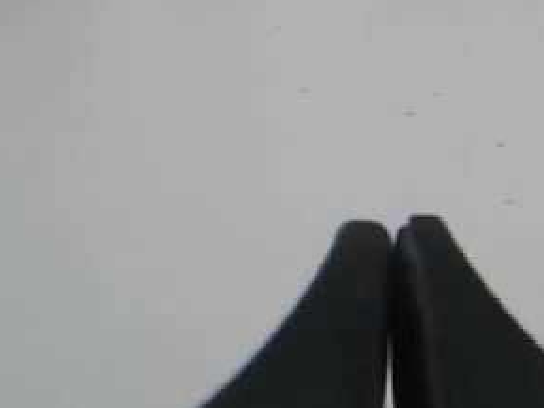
Depth estimate for point <127, 21>, please.
Answer: 0.623 m
Which is farther away in this picture, point <68, 167> or point <203, 373>?
Answer: point <68, 167>
Need depth of point <114, 339> from the camera.
Answer: 0.369 m
what depth is point <146, 203> at
Answer: 0.445 m
what is distance between point <233, 72> and point <114, 339>
Answer: 0.225 m
